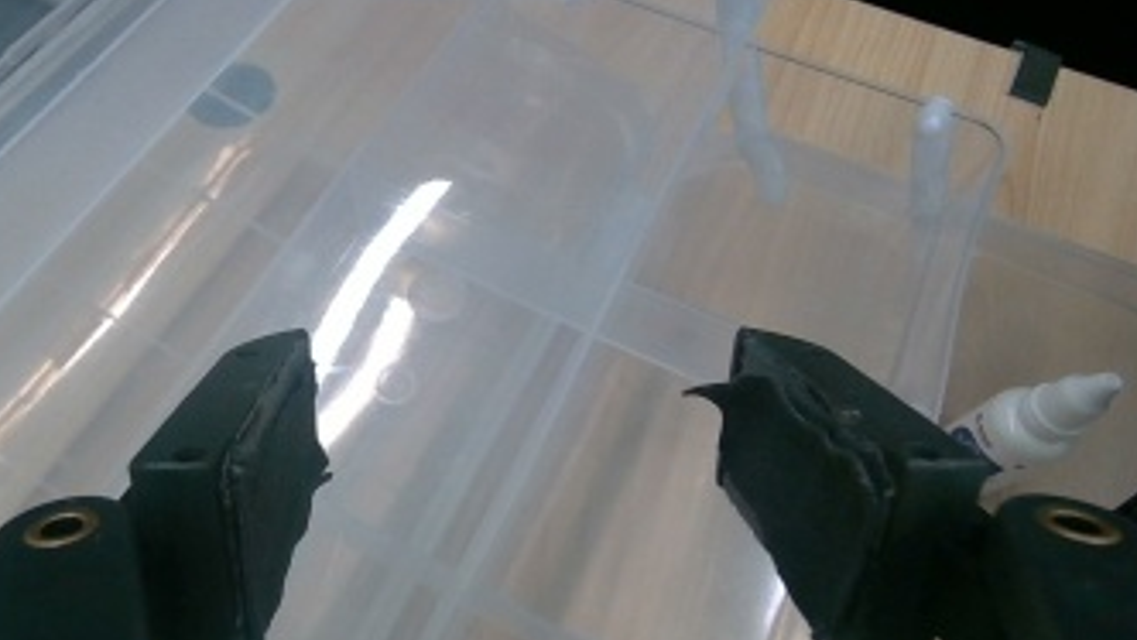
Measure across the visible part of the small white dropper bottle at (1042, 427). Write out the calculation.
True size ≈ 2.8 cm
Opposite edges: (1029, 388), (1053, 460)
Apparent size = √((1053 − 1029)² + (460 − 388)²) = 76 px
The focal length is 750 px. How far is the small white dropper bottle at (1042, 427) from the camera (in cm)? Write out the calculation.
Distance = focal length × true size ÷ apparent size = 750 × 2.8 ÷ 76 = 27.6 cm
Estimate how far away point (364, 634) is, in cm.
28.7
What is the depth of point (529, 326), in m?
0.35
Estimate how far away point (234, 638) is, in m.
0.08
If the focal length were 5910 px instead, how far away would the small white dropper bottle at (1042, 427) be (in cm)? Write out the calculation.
Distance = focal length × true size ÷ apparent size = 5910 × 2.8 ÷ 76 = 217.7 cm
